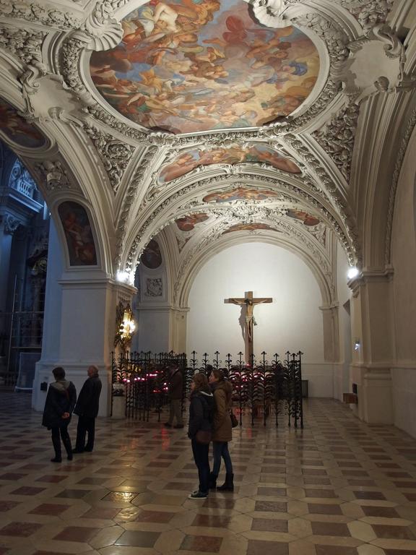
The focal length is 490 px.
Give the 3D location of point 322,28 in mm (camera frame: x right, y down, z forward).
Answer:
(1774, -3855, 7570)

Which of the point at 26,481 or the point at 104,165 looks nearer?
the point at 26,481

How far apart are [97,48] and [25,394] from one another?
1411 cm

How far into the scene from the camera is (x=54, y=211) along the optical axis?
1309 cm

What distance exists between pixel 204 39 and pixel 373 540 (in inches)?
290

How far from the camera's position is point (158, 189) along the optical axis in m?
14.0

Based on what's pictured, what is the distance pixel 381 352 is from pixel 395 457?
4373 mm

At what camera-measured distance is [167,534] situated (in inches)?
169

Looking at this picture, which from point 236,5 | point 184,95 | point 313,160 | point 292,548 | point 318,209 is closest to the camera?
point 292,548

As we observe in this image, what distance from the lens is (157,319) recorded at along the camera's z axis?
20469 mm

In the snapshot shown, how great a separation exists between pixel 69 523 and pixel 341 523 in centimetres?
253

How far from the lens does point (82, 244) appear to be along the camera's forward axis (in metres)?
13.4

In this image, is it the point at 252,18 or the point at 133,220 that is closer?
the point at 252,18

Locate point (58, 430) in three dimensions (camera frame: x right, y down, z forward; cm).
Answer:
(-216, 222, 709)

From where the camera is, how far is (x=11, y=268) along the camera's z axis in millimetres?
25172

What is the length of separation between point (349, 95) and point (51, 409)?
7.71 metres

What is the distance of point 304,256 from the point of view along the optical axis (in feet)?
68.2

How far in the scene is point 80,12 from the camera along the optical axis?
23.5ft

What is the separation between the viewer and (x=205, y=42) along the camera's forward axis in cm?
809

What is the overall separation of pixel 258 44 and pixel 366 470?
22.4 feet

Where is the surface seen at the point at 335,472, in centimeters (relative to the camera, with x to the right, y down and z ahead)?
(173, 266, 665)

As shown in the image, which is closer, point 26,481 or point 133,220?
point 26,481

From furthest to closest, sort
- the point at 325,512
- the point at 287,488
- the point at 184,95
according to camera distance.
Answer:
the point at 184,95 → the point at 287,488 → the point at 325,512
